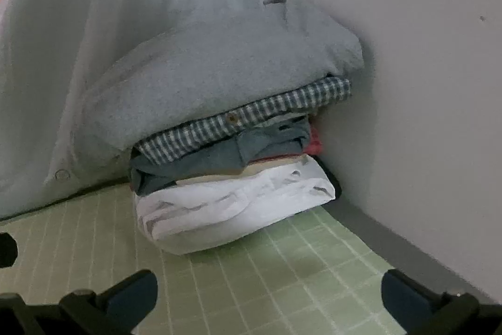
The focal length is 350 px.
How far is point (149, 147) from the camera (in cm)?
38.4
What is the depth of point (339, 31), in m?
0.419
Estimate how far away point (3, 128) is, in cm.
49.8
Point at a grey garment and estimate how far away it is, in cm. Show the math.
Position in the image: (284, 137)
Edge pixels: (130, 174), (310, 139)
Apparent size = sqrt((310 - 130)^2 + (174 - 139)^2) = 183 px
Actual size: about 22.9 cm
Distance from the camera = focal length * actual size / apparent size = 350 * 22.9 / 183 = 43.8 cm
